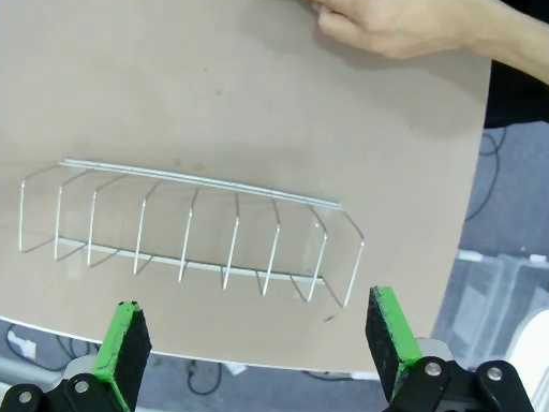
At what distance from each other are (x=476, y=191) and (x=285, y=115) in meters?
1.259

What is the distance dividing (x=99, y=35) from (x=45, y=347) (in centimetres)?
144.9

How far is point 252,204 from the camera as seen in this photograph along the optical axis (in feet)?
1.322

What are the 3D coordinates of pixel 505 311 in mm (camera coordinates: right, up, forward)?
(954, -426, 1368)

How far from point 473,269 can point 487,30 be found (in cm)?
136.5

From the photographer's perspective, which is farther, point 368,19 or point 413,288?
point 413,288

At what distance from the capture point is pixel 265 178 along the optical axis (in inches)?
15.78

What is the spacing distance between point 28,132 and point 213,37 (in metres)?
0.226

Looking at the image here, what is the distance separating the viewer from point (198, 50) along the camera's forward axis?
1.212 ft

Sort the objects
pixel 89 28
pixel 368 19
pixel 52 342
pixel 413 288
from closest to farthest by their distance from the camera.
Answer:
pixel 368 19 → pixel 89 28 → pixel 413 288 → pixel 52 342

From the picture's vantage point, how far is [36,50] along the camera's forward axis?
1.140 feet

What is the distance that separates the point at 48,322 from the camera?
40.2 cm

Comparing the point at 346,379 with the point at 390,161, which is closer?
the point at 390,161

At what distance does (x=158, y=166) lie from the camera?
0.387m

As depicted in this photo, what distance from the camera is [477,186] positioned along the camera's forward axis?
1.380m

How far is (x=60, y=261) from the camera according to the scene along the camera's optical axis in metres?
0.391

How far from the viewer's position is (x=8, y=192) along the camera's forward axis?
371 millimetres

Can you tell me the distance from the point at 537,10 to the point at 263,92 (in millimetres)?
371

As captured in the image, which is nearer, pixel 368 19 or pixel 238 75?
pixel 368 19

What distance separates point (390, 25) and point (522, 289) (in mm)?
1637

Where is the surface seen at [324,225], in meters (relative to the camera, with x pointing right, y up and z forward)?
(0.054, -0.021, 0.417)

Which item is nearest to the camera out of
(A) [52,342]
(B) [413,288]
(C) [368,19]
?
(C) [368,19]

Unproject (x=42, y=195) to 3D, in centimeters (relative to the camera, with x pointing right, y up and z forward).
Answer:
(-25.5, 1.3, 37.6)
